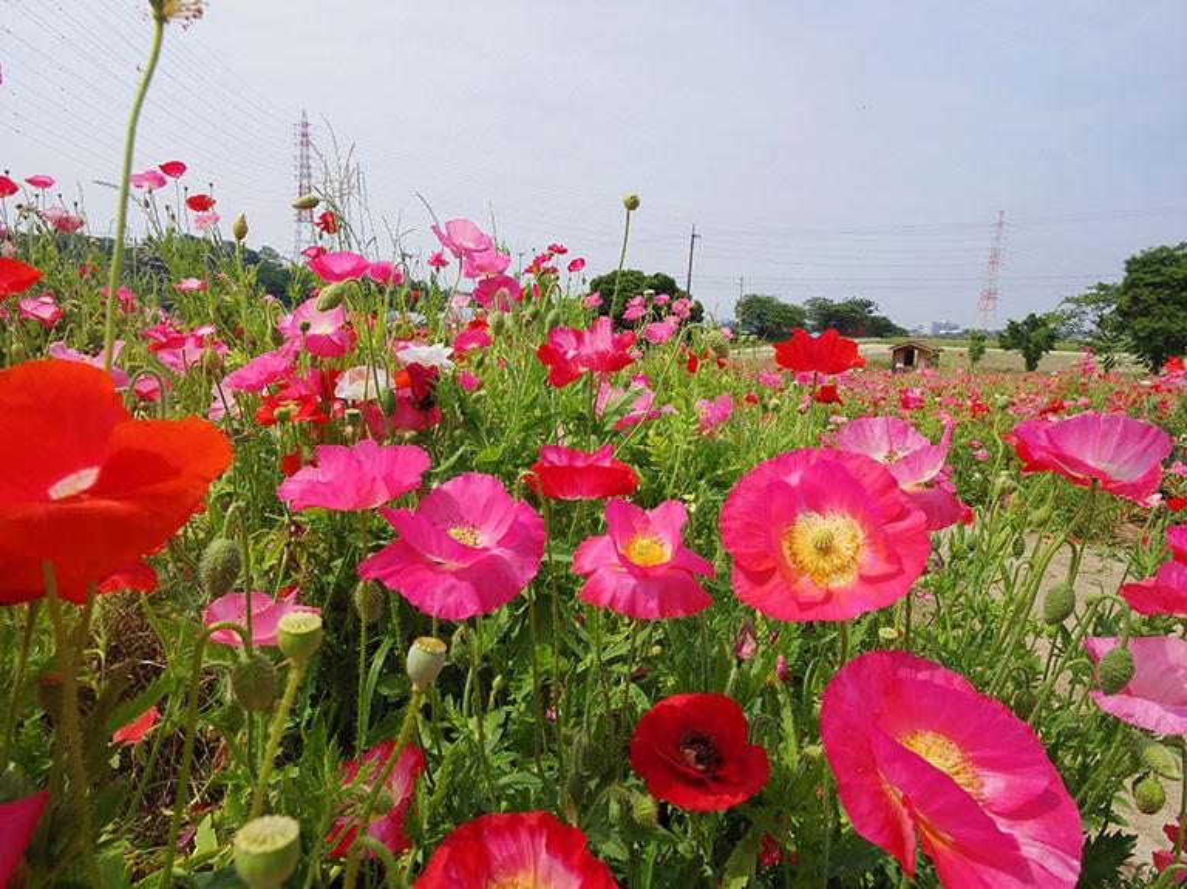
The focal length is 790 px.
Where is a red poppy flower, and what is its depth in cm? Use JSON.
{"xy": [697, 753], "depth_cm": 35.1}
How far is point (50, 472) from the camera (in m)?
0.23
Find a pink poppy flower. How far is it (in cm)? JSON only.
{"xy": [823, 537], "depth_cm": 34.0}
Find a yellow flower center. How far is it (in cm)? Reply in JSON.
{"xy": [826, 548], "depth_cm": 34.2}
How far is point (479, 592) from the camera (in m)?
0.32
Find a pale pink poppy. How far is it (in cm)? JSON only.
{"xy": [356, 476], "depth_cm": 36.0}
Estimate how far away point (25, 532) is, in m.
0.21
